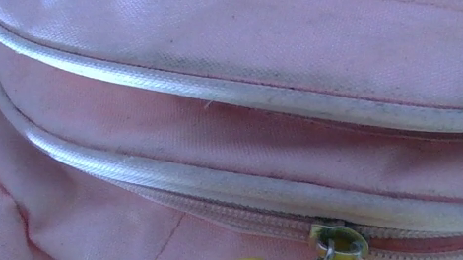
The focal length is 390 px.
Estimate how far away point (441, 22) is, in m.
0.087
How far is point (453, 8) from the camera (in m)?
0.089
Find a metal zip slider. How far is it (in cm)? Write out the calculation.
Position in the image: (336, 242)
Edge pixels: (318, 254), (367, 252)
Size in the image = sqrt((367 - 318)^2 + (254 - 252)^2) = 49 px
Real size ≈ 1.1 cm
Depth = focal length * real size / size in the image = 390 * 1.1 / 49 = 8.8 cm
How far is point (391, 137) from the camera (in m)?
0.088
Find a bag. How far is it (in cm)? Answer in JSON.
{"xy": [289, 43], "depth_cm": 8.4}
